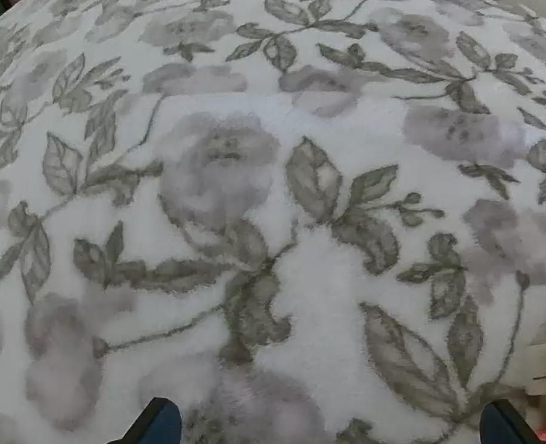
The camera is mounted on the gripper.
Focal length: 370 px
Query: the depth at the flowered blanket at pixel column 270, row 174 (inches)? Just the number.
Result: 6.9
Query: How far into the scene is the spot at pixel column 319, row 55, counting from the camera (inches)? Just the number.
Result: 8.8
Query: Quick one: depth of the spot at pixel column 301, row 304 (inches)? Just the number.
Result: 5.7
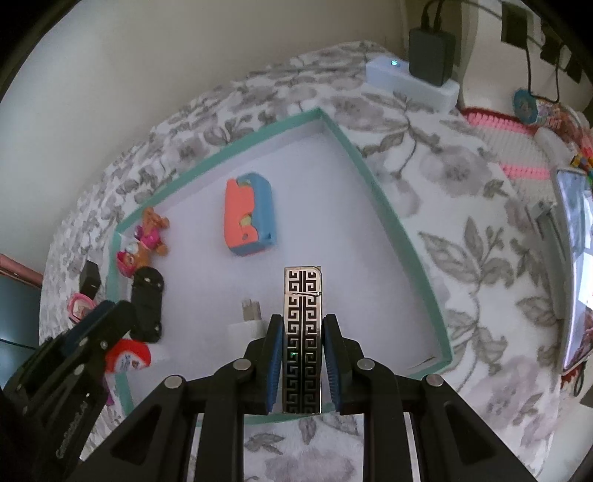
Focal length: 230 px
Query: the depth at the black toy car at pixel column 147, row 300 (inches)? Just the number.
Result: 7.1
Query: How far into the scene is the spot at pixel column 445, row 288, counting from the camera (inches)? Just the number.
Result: 5.3
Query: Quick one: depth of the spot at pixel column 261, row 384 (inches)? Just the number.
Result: 2.8
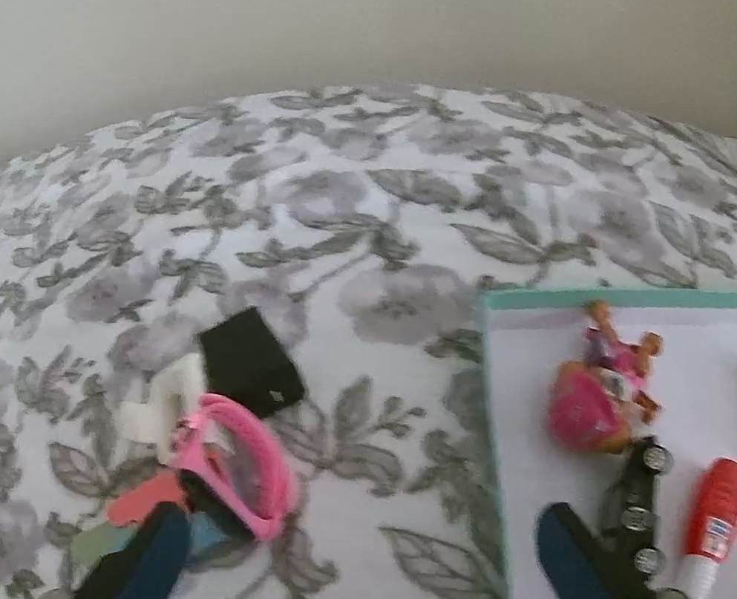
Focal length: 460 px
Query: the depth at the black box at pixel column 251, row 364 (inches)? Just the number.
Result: 8.4
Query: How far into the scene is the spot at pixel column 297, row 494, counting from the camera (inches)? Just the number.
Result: 7.8
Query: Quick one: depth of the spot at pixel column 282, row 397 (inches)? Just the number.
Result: 8.7
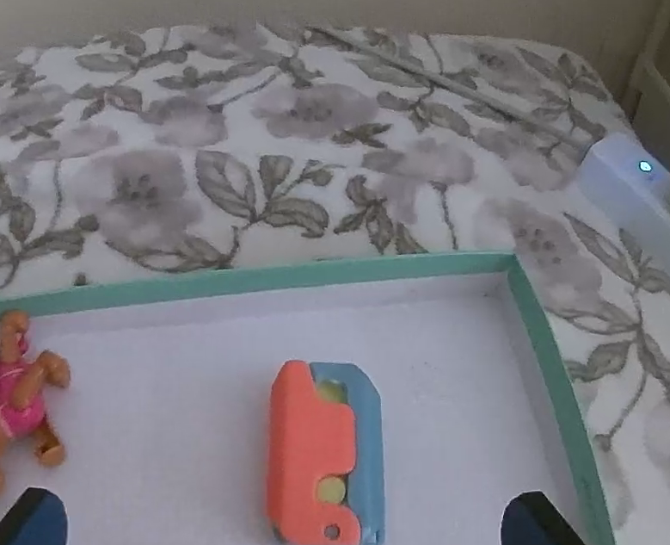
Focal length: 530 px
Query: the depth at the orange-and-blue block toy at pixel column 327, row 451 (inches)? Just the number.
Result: 6.9
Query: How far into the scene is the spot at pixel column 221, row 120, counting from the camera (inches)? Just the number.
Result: 12.4
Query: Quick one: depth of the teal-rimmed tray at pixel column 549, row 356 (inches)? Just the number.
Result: 8.1
